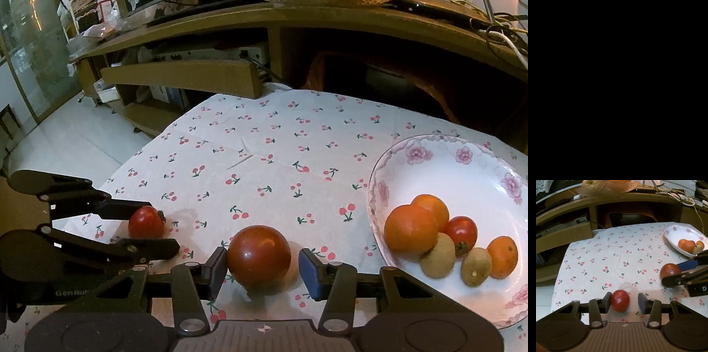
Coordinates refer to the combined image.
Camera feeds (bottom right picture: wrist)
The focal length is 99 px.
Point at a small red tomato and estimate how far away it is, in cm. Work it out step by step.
Position in the image: (620, 301)
Opposite edges: (620, 289), (620, 312)
Apparent size = 312 − 289 = 23 px
Actual size ≈ 3.4 cm
Depth = focal length × actual size ÷ apparent size = 99 × 3.4 ÷ 23 = 14.6 cm
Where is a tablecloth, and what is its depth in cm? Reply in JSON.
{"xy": [617, 253], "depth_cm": 24.7}
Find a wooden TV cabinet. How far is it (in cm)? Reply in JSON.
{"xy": [610, 202], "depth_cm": 27.4}
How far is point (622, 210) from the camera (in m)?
0.37
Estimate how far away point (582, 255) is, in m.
0.25
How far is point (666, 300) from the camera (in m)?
0.16
